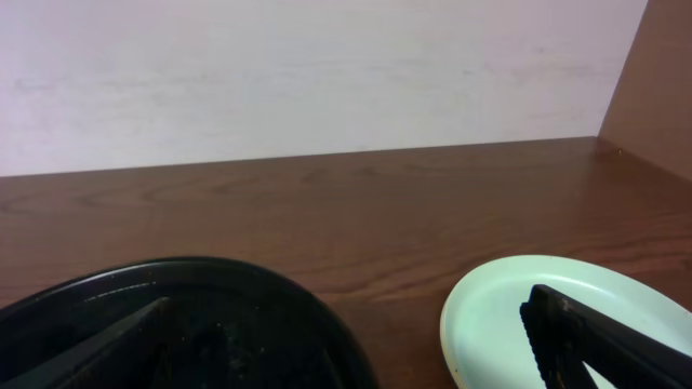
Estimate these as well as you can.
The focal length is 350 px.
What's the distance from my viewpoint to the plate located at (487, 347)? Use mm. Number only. 276
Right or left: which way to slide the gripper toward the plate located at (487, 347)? right
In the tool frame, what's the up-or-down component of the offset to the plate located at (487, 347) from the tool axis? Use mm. down 155
